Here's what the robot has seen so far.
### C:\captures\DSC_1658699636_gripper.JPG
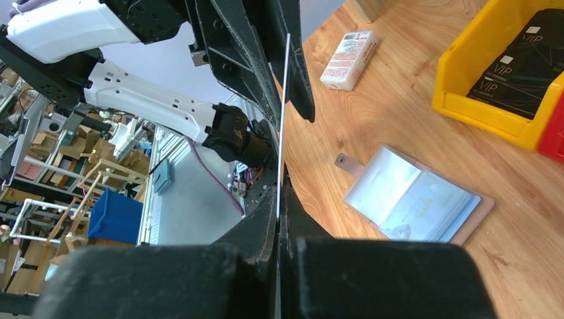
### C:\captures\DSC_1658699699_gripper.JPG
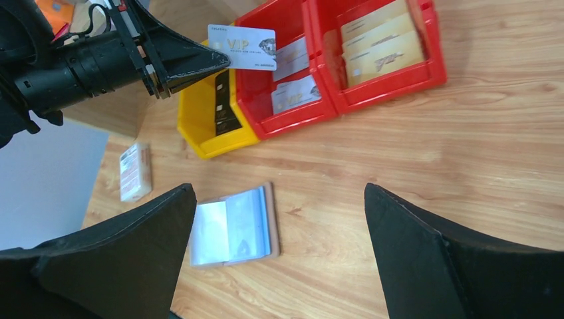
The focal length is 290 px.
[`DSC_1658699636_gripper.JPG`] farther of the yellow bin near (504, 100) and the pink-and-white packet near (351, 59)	pink-and-white packet
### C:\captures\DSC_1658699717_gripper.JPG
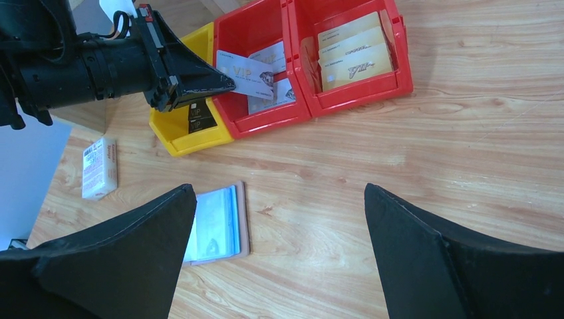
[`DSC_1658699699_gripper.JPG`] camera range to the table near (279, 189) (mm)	405
